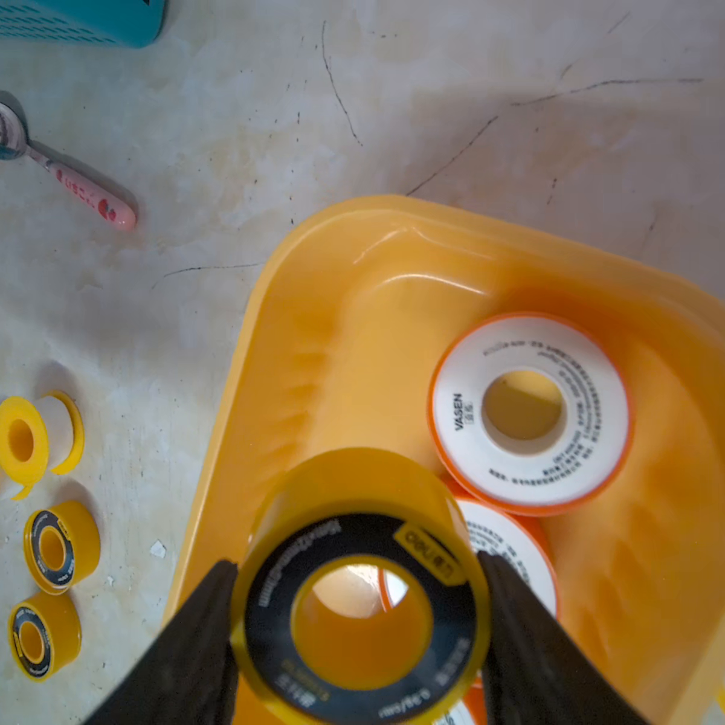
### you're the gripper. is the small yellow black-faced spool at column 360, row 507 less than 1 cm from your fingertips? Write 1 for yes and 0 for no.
0

